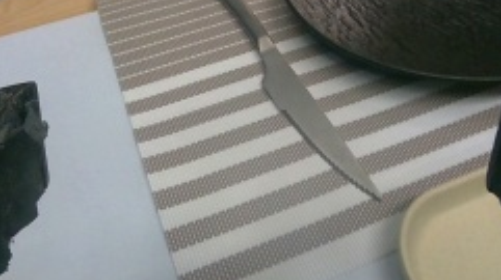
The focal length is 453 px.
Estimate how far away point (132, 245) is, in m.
0.21
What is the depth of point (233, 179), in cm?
22.7
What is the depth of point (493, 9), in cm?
28.9
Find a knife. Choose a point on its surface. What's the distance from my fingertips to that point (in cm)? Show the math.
Where the fingertips would meet: at (263, 115), depth ≈ 11.4 cm
Knife: at (289, 88), depth ≈ 26.7 cm
Ahead = object depth - fingertip depth = 26.7 - 11.4 = 15.3 cm
Right of the fingertips ≈ 2.9 cm
Down from the fingertips ≈ -0.6 cm
Straight-line distance = √(ahead² + right² + down²) = √(15.3² + 2.9² + (-0.6)²) = 15.6 cm
